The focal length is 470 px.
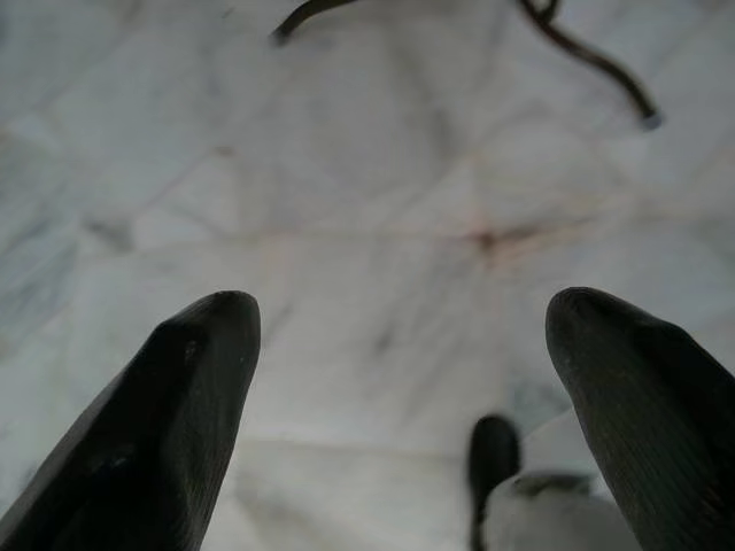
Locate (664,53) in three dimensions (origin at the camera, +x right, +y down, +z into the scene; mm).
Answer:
(511, -388, 816)

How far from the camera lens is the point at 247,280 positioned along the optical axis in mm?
793

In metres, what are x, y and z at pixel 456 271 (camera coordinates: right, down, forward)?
(0.129, -0.005, 0.721)

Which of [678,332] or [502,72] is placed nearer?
[678,332]

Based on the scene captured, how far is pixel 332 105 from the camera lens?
2.736 ft

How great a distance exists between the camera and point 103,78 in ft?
2.942

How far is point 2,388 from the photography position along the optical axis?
0.821 meters

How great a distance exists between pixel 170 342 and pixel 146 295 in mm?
828

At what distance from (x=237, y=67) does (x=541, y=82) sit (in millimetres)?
551

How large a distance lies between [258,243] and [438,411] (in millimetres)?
405

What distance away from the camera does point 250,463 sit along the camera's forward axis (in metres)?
0.681

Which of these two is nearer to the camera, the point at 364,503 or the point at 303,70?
the point at 364,503

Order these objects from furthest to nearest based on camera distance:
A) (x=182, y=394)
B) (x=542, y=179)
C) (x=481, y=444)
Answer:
(x=542, y=179) > (x=481, y=444) > (x=182, y=394)

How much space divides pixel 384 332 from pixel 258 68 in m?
0.543

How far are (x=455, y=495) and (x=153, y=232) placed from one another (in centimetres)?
65.6

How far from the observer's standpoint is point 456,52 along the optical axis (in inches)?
32.74

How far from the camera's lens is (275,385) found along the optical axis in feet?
2.345

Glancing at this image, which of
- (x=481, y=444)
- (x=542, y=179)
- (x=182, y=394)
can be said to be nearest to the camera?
(x=182, y=394)

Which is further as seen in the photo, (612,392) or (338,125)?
(338,125)

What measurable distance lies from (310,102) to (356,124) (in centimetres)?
9.5

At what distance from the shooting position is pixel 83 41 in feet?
3.021

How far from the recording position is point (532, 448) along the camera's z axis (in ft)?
2.063

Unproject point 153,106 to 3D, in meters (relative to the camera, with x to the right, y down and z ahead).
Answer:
(-0.411, -0.316, 0.871)
